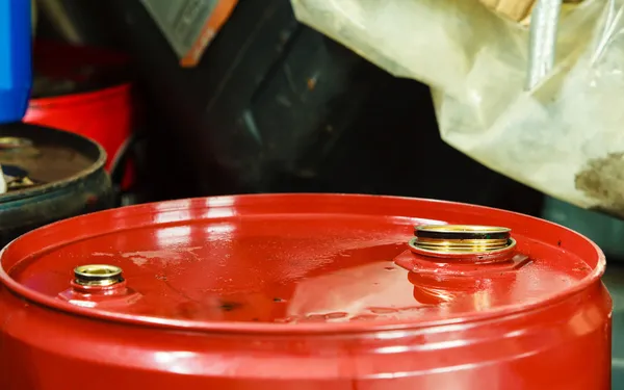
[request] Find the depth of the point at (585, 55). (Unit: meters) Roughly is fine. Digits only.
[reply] 2.2
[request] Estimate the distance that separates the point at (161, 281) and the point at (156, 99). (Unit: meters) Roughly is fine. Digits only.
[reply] 1.0
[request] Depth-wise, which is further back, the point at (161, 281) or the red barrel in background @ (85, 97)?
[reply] red barrel in background @ (85, 97)
